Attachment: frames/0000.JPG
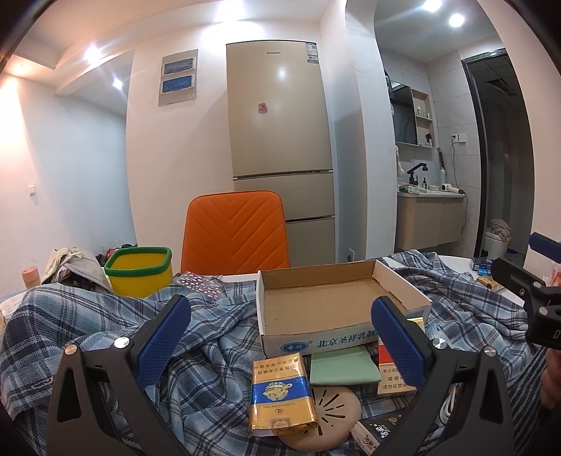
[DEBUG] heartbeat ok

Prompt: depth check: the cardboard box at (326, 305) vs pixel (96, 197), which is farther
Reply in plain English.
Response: Of the cardboard box at (326, 305) and pixel (96, 197), the one with the larger depth is pixel (96, 197).

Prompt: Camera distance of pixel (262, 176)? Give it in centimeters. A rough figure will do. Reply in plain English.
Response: As far as I can tell, pixel (262, 176) is 104 centimetres from the camera.

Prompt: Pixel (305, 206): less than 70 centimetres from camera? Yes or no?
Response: no

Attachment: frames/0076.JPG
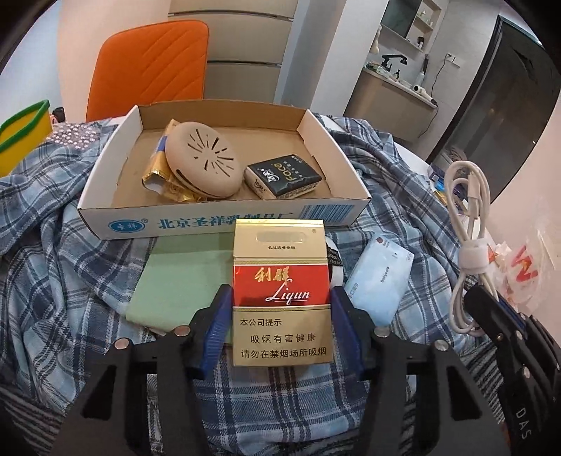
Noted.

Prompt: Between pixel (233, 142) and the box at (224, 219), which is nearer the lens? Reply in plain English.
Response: Comparing the box at (224, 219) with pixel (233, 142), the nearer to the camera is the box at (224, 219).

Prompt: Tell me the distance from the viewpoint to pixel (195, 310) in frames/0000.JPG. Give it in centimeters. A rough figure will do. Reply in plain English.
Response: The scene depth at pixel (195, 310) in frames/0000.JPG is 29 centimetres.

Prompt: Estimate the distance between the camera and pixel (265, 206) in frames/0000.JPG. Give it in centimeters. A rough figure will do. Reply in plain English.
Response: The distance between the camera and pixel (265, 206) in frames/0000.JPG comes out to 67 centimetres.

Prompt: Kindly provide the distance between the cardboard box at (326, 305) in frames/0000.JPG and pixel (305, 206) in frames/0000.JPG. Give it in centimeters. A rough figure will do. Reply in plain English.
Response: Straight-line distance, the cardboard box at (326, 305) in frames/0000.JPG to pixel (305, 206) in frames/0000.JPG: 81 centimetres.

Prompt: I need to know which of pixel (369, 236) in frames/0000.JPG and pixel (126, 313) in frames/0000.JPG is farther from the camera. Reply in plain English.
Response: Of pixel (369, 236) in frames/0000.JPG and pixel (126, 313) in frames/0000.JPG, the more remote from the camera is pixel (369, 236) in frames/0000.JPG.

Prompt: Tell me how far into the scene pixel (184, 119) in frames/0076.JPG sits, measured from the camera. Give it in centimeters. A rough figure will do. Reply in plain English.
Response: The scene depth at pixel (184, 119) in frames/0076.JPG is 23 centimetres.

